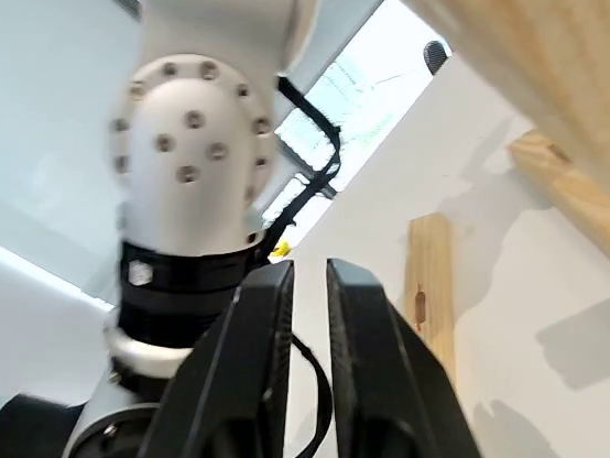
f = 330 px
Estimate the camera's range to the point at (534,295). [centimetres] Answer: approximately 22.9 centimetres
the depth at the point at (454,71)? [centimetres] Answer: approximately 54.9 centimetres
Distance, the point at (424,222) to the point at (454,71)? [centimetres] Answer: approximately 32.8 centimetres
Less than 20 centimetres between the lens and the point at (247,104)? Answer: yes
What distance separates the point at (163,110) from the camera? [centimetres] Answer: approximately 13.7 centimetres
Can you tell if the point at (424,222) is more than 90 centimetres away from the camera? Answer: no
